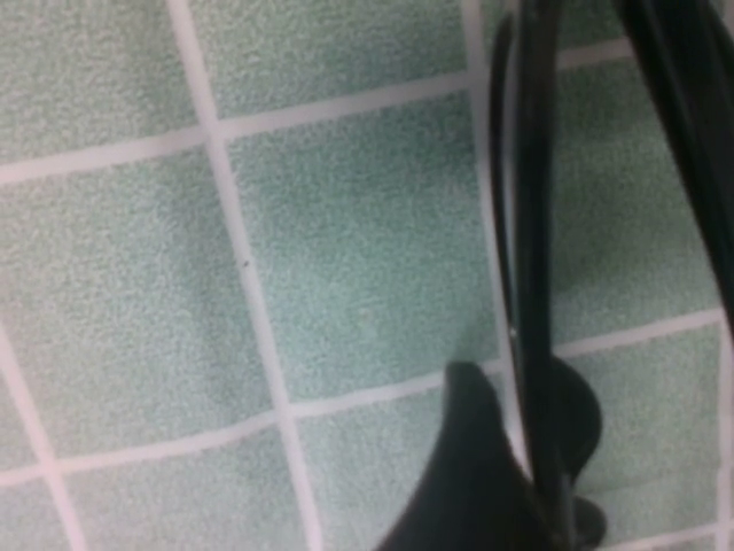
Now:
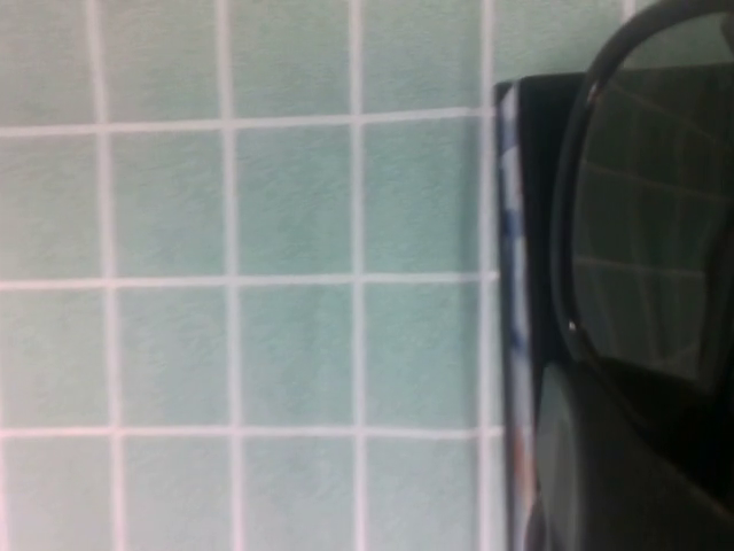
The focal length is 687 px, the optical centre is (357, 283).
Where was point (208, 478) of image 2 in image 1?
out of view
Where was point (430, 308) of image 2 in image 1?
out of view
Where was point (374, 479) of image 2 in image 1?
out of view
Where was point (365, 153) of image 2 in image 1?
out of view
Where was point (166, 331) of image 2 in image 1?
out of view
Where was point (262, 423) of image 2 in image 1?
out of view
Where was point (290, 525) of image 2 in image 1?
out of view
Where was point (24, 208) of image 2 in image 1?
out of view
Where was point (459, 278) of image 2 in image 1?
out of view
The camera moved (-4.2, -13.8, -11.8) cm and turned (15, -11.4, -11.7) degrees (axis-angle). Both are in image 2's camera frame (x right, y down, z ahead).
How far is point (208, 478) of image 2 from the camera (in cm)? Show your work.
Match in image 1: out of view, so can't triangulate
Estimated depth ≈ 22.5 cm
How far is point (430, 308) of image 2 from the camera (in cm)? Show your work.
Match in image 1: out of view, so can't triangulate
Estimated depth ≈ 21.3 cm
